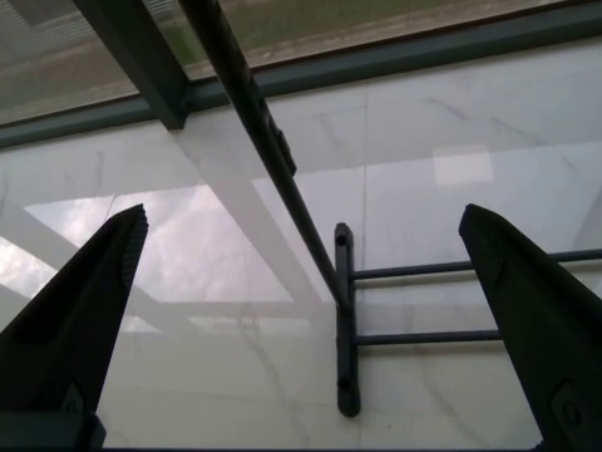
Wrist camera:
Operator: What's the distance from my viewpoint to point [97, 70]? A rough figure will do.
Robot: 1.22 meters
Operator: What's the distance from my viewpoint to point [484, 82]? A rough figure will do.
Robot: 1.05 meters
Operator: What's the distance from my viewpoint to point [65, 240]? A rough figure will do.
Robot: 1.13 meters
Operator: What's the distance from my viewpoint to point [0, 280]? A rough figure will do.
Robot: 1.10 meters
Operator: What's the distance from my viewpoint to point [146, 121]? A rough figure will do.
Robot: 1.31 meters
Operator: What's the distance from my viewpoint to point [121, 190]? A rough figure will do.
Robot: 1.18 meters
